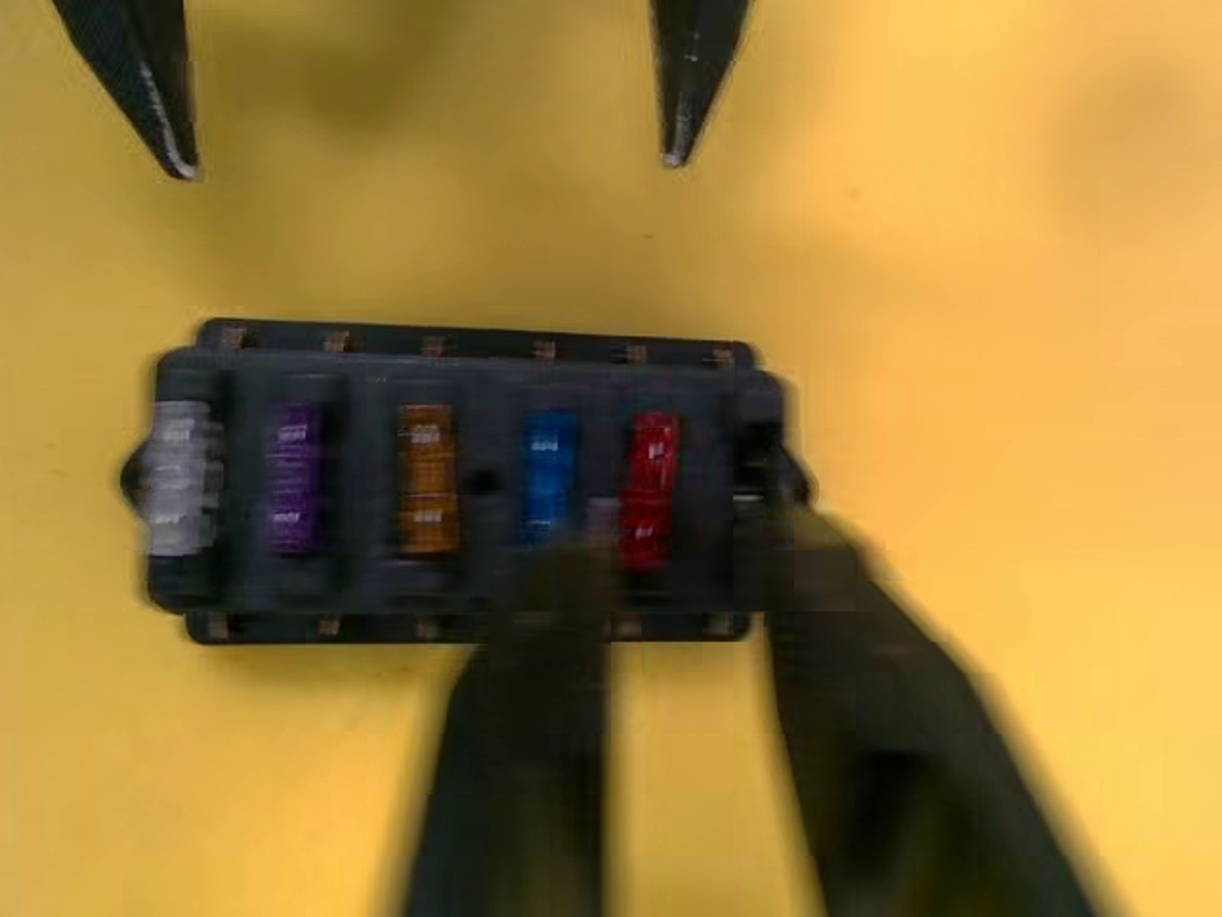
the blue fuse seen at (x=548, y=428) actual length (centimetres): 1.9
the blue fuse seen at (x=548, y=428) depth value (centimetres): 11.1
